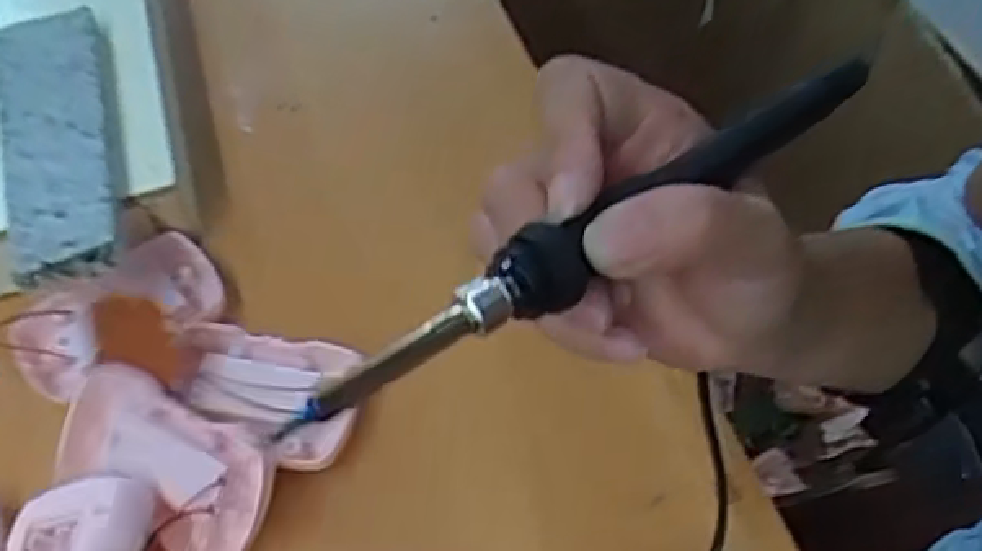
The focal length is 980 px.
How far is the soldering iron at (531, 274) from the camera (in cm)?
26.1
